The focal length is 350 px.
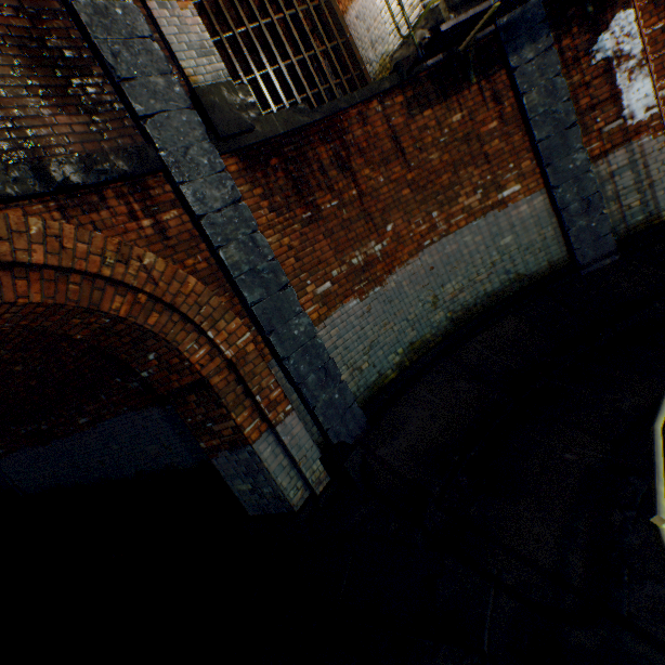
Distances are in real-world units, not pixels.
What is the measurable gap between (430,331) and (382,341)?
0.98m

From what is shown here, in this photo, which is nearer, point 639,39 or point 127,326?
point 127,326

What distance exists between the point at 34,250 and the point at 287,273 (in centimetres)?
267

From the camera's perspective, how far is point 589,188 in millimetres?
5819

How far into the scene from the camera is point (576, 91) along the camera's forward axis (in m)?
5.57

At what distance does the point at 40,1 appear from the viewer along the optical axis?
3.32 m

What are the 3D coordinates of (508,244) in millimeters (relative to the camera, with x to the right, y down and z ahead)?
(3119, -1566, 6181)

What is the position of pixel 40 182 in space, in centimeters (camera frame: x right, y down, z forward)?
(-255, -131, 298)

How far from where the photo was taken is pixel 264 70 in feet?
23.9

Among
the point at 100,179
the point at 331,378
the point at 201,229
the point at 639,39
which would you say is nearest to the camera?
the point at 100,179

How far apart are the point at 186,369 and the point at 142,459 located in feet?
13.2

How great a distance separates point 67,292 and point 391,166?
4701 millimetres

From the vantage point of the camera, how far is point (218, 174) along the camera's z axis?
4.08m

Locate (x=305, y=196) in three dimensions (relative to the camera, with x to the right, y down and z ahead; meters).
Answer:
(-0.39, -1.95, 4.96)

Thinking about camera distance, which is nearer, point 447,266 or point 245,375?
point 245,375

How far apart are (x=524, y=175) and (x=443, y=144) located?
155cm

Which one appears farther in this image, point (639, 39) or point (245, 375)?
point (639, 39)

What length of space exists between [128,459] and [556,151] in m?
9.57

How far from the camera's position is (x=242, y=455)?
14.1 ft

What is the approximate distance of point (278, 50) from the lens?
474 inches

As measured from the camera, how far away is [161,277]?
3556mm

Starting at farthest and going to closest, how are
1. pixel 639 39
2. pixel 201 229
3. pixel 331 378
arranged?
pixel 639 39
pixel 331 378
pixel 201 229

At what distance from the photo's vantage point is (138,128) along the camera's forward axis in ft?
12.3
